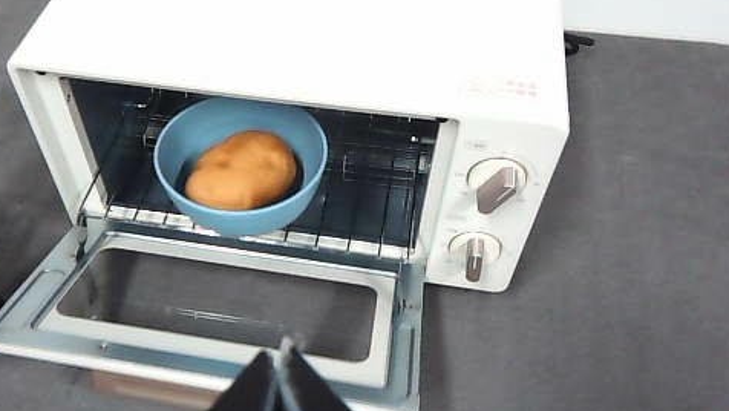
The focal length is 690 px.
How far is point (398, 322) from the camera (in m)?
0.52
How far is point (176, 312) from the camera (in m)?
0.57
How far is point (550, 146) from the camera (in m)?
0.42
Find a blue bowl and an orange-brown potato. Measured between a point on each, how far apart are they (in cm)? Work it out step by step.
Blue bowl: at (212, 120), depth ≈ 50.5 cm
Orange-brown potato: at (248, 169), depth ≈ 48.0 cm
Offset in the image plane ≈ 4.7 cm
Depth offset = 50.5 - 48.0 = 2.5 cm
Total distance = √(offset in the image plane² + depth offset²) = √(4.7² + 2.5²) = 5.3 cm
